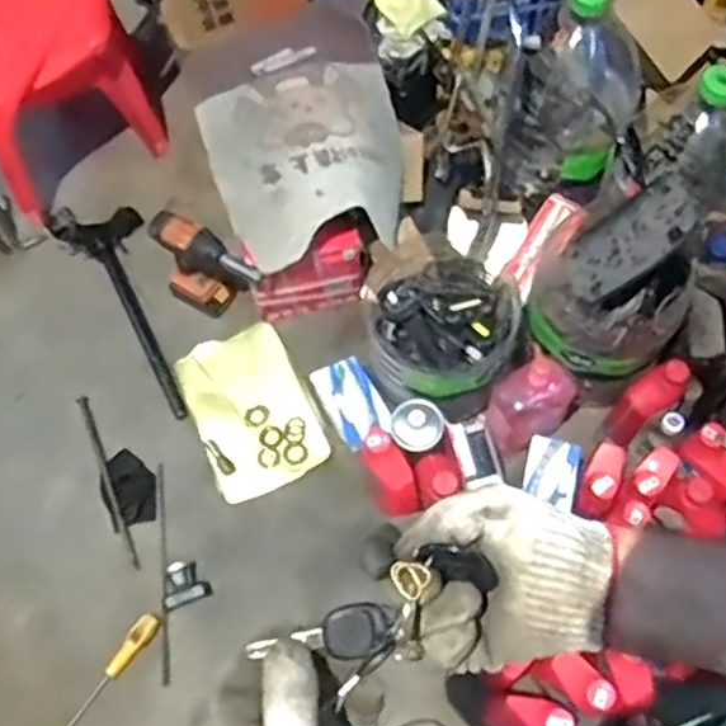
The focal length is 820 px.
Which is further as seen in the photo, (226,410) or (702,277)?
(226,410)

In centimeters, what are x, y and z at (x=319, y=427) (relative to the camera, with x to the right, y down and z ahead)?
(-8.0, 12.1, 156.7)

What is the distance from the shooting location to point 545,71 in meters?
1.555

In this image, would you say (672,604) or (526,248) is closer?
(672,604)

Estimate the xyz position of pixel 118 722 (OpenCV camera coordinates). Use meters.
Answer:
(-0.393, 0.584, 1.371)

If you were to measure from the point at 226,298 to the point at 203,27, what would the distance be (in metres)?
0.535

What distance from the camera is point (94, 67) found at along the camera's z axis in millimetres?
1672

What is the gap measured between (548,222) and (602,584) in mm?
1232

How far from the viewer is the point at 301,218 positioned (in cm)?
139.9

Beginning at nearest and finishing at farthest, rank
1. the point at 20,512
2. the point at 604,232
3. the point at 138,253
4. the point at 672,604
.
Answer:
the point at 672,604 < the point at 604,232 < the point at 20,512 < the point at 138,253

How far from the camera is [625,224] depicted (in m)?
1.250

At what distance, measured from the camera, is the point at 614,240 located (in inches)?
49.13

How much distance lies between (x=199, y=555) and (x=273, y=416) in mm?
289

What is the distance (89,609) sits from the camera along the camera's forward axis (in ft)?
4.767

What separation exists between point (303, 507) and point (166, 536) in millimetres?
253

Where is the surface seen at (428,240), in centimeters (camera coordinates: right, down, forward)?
(12.4, -22.8, 152.8)

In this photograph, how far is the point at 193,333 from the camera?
5.635ft

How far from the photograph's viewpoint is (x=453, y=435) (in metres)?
1.331

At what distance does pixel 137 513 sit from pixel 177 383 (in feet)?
0.845

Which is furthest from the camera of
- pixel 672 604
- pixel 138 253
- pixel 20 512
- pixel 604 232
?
pixel 138 253

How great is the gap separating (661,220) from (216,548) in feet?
2.995

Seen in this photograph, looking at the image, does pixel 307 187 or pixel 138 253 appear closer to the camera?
pixel 307 187

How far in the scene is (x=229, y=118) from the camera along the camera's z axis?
1.436 m
